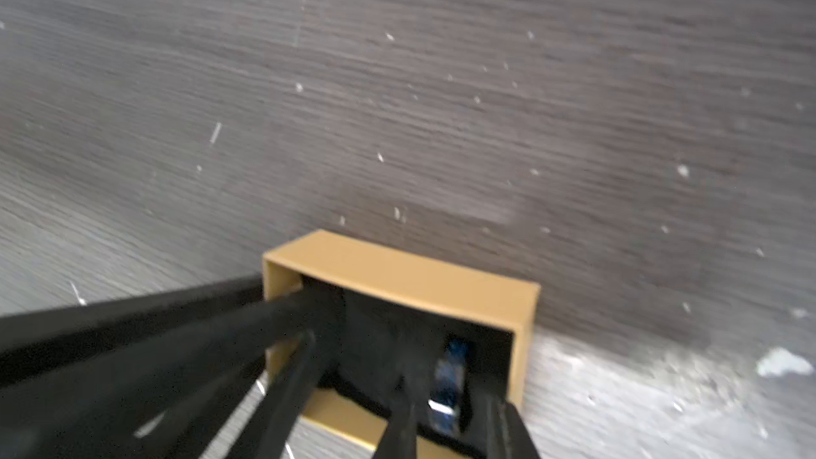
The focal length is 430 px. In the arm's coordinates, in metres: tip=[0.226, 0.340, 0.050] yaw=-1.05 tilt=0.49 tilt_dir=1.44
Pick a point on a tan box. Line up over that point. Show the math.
Tan box: pixel (435, 287)
Going straight down, the gripper lands at: (508, 350)
Gap right in the picture ≈ -0.018 m
Gap up in the picture ≈ 0.019 m
Picture right, in the arm's axes = (cos(yaw), sin(yaw)) = (cos(-1.05), sin(-1.05)) = (0.498, -0.867)
Picture up, in the arm's axes = (-sin(yaw), cos(yaw)) = (0.867, 0.498)
Move = gap right · picture right + gap up · picture up = -0.018 · (0.498, -0.867) + 0.019 · (0.867, 0.498) = (0.008, 0.025) m
Goal = tip + move = (0.226, 0.340) + (0.008, 0.025) = (0.234, 0.365) m
Distance to move = √(0.008² + 0.025²) = 0.026 m
Lined up to begin with (within 0.02 m)? 0.026 ≥ 0.02, so no
